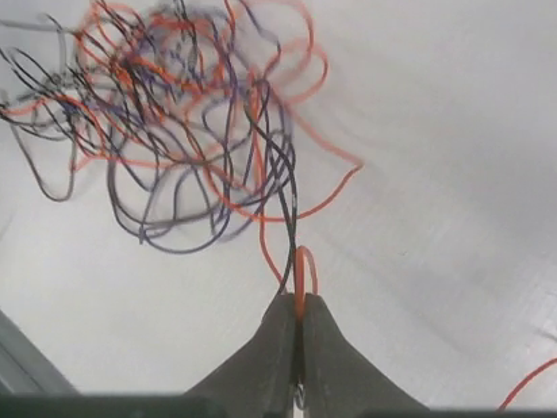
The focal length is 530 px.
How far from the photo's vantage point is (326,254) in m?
0.300

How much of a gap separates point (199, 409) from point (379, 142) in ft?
0.894

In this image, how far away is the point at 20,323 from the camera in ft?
1.252

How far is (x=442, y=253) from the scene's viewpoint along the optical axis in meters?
0.275

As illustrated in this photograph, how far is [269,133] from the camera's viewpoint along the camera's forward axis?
319 millimetres

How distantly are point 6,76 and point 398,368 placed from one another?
0.344 metres

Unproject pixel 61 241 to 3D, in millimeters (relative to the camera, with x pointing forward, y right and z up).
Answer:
(373, -151, -23)

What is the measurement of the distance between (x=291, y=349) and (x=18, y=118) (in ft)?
1.180

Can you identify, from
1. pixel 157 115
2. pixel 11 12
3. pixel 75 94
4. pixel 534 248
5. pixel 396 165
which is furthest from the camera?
pixel 11 12

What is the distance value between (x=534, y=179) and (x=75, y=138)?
29.4 cm

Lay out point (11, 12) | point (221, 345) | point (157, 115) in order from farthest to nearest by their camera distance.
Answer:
point (11, 12), point (157, 115), point (221, 345)

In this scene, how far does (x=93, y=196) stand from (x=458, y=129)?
23.9 cm

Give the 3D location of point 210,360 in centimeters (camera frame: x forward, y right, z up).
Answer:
(32.3, -4.2, -9.3)

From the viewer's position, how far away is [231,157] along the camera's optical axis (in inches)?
12.92

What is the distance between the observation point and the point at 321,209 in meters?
0.303

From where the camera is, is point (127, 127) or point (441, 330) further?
point (127, 127)

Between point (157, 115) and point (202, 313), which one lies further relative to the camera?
point (157, 115)

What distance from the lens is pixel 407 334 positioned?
0.913ft

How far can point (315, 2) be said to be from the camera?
316mm

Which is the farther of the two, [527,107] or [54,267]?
[54,267]

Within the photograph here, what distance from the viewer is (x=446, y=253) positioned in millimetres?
274

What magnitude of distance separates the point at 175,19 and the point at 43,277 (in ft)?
0.651

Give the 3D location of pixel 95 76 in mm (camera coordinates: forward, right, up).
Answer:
(372, -124, 90)
